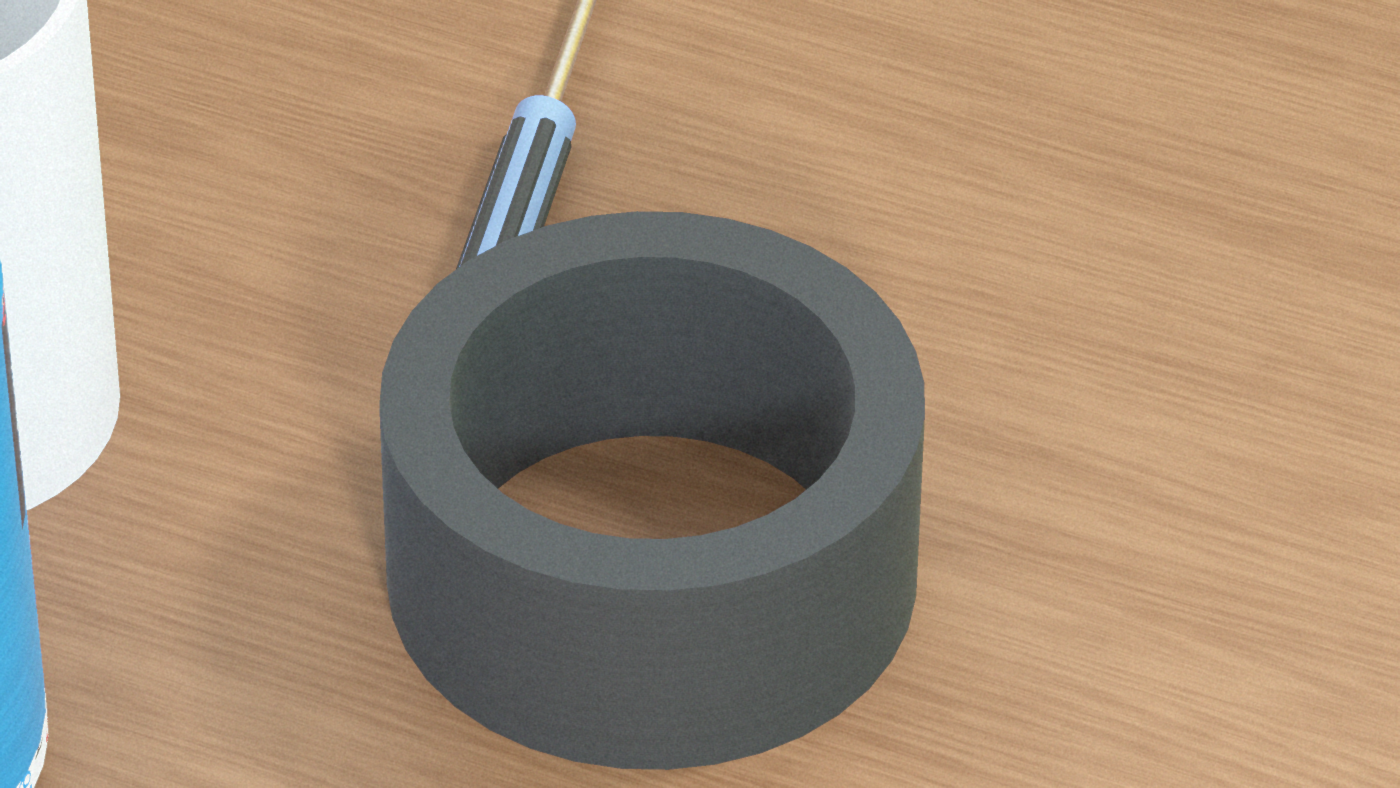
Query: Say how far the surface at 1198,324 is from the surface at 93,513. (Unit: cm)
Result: approx 22.5 cm
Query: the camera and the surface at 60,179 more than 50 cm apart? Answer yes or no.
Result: yes
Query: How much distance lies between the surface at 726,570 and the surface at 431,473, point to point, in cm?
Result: roughly 6.0 cm
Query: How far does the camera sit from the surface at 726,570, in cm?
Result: 107.0 cm.
